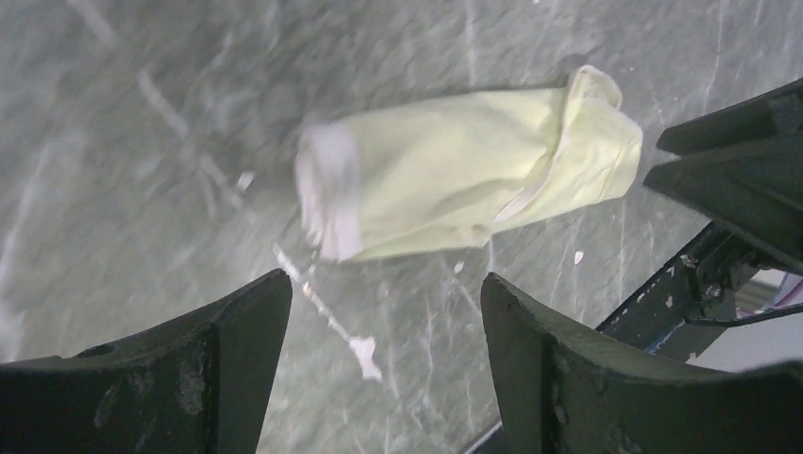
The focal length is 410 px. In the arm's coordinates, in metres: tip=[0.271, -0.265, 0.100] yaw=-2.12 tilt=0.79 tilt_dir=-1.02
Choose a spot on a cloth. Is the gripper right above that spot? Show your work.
Cloth: at (430, 174)
Where the gripper would land: (329, 235)
Error right in the image ≈ 0.054 m
Error up in the image ≈ 0.032 m
Image right, in the arm's axes = (cos(yaw), sin(yaw)) = (cos(-2.12), sin(-2.12)) = (-0.522, -0.853)
Image up, in the arm's axes = (-sin(yaw), cos(yaw)) = (0.853, -0.522)
Move = error right × image right + error up × image up = 0.054 × (-0.522, -0.853) + 0.032 × (0.853, -0.522) = (-0.001, -0.063) m
New position = tip + move = (0.271, -0.265) + (-0.001, -0.063) = (0.270, -0.328) m
Distance to move = √((-0.001)² + (-0.063)²) = 0.063 m
Lined up (within 0.02 m)? 0.063 ≥ 0.02, so no
